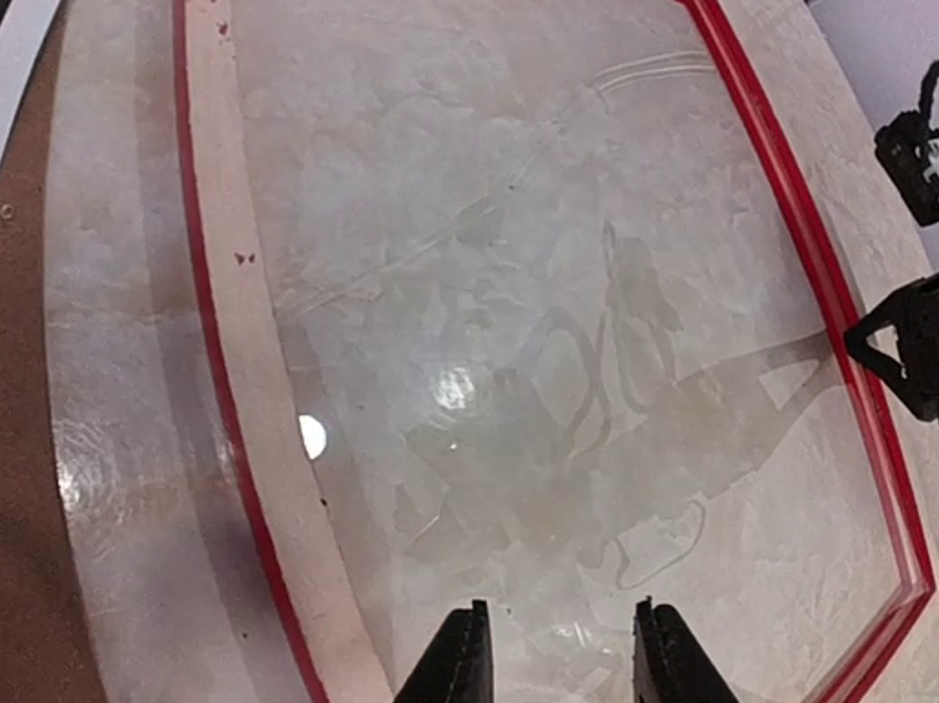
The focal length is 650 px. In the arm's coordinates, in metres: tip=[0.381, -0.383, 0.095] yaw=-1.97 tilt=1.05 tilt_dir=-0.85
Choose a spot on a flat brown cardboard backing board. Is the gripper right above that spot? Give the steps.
Flat brown cardboard backing board: at (8, 476)
Spot straight below the gripper: (373, 617)
Error right in the picture ≈ -0.099 m
Error up in the picture ≈ 0.021 m
Picture right, in the arm's axes = (cos(yaw), sin(yaw)) = (cos(-1.97), sin(-1.97)) = (-0.389, -0.921)
Picture up, in the arm's axes = (-sin(yaw), cos(yaw)) = (0.921, -0.389)
Move = error right * picture right + error up * picture up = -0.099 * (-0.389, -0.921) + 0.021 * (0.921, -0.389) = (0.058, 0.083) m
Goal = tip + move = (0.381, -0.383) + (0.058, 0.083) = (0.439, -0.300) m
Length of the move = sqrt(0.058^2 + 0.083^2) = 0.101 m
Lined up (within 0.02 m)? 0.101 >= 0.02, so no
